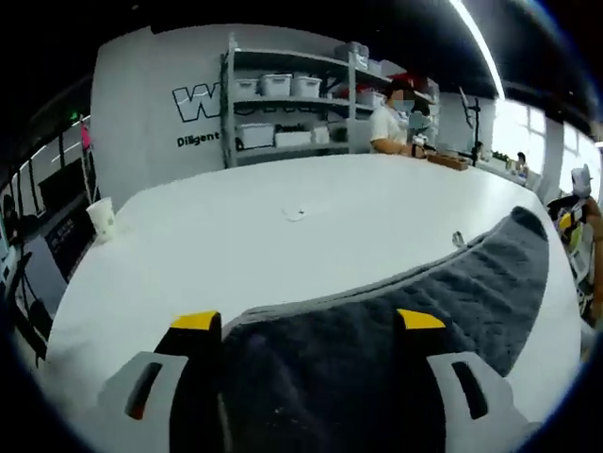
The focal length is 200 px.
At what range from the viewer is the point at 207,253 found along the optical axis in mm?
259

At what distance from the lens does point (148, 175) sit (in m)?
1.729

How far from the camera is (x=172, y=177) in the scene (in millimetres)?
1955

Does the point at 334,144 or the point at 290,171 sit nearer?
the point at 290,171

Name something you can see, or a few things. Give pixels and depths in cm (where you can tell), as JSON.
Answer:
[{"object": "dark grey quilted towel", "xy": [415, 303], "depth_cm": 16.1}, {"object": "paper cup", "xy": [98, 217]}, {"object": "white table", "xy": [283, 245], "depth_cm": 27.5}]

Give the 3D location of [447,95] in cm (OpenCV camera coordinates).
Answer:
(397.6, -365.0, 360.8)

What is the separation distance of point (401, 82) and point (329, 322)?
5.627ft

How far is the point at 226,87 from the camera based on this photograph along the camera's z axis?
5.648 ft

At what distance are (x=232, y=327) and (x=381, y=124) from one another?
1.529 m

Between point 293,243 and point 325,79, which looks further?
point 325,79

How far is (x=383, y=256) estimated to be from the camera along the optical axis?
0.248 m

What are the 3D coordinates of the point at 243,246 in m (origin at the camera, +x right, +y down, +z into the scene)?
(-0.088, 0.029, 0.275)

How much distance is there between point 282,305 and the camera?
17.8 centimetres

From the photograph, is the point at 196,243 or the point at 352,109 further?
the point at 352,109

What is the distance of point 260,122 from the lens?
7.560ft

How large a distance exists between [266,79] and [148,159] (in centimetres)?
156.6

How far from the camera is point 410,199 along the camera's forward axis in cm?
43.7

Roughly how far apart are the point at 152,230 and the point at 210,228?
147mm
